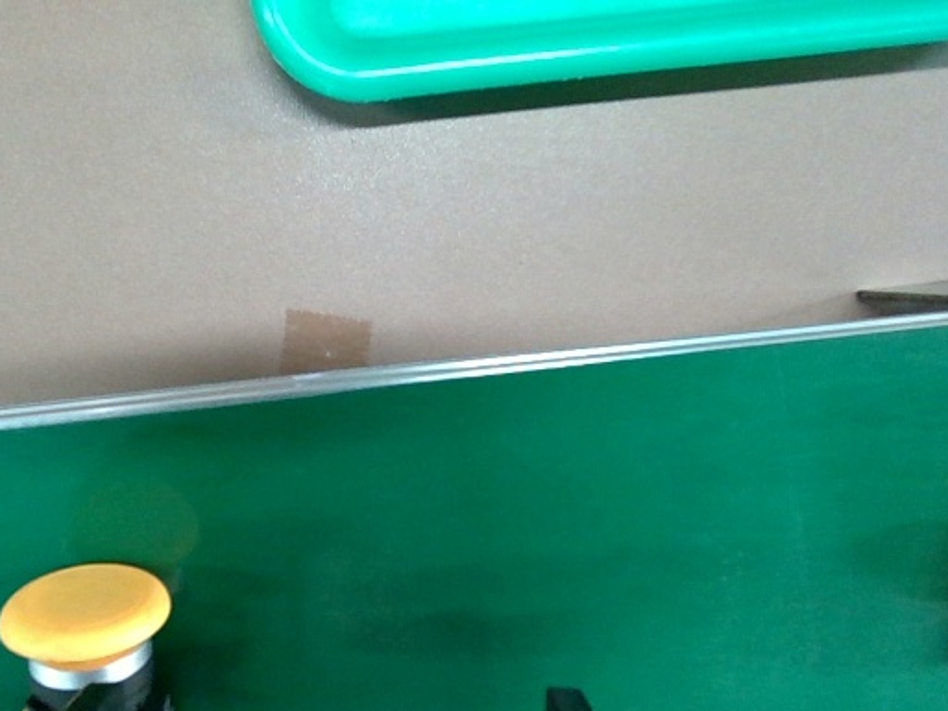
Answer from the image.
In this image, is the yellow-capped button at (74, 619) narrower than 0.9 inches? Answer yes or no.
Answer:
no
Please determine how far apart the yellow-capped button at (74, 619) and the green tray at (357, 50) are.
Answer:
6.9 inches
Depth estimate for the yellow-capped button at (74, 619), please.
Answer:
6.7 inches
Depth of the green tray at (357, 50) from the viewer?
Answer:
8.2 inches
